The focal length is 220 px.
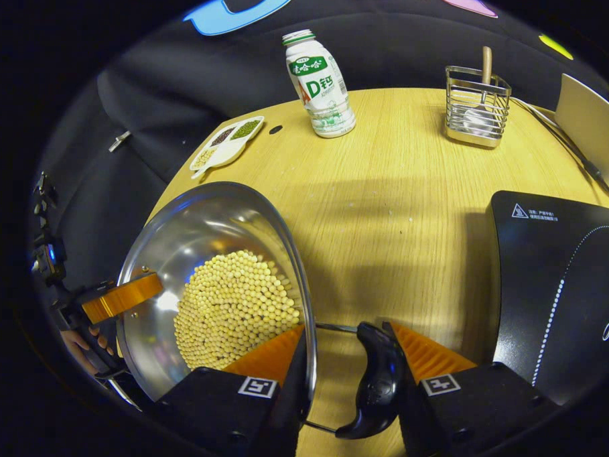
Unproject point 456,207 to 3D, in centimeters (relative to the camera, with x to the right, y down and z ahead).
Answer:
(13.9, -2.4, 16.3)

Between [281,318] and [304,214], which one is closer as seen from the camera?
[281,318]

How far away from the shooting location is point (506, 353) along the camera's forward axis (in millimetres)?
55

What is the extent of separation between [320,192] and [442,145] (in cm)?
16.8

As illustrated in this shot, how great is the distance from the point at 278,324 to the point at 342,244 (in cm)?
10.4

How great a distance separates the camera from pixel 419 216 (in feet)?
0.578

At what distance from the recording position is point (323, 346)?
15.1 centimetres

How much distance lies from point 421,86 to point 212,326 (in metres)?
0.711

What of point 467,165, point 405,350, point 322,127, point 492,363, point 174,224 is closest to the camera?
point 492,363

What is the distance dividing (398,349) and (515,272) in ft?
0.275

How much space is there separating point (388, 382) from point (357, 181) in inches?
8.46

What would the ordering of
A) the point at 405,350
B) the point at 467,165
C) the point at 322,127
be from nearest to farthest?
the point at 405,350
the point at 467,165
the point at 322,127

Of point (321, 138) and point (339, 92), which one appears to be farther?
point (321, 138)

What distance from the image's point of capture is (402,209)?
188mm

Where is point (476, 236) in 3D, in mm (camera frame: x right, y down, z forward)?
(144, 7, 140)

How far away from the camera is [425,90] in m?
0.286

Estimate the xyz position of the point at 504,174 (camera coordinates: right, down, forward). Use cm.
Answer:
(21.3, -7.2, 15.1)

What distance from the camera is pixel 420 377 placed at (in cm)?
6.1

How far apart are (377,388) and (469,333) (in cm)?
9.6

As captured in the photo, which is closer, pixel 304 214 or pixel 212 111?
pixel 304 214

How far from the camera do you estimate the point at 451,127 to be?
0.630 ft

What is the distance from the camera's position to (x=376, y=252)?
0.581 ft

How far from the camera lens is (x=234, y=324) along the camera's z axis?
19.6cm
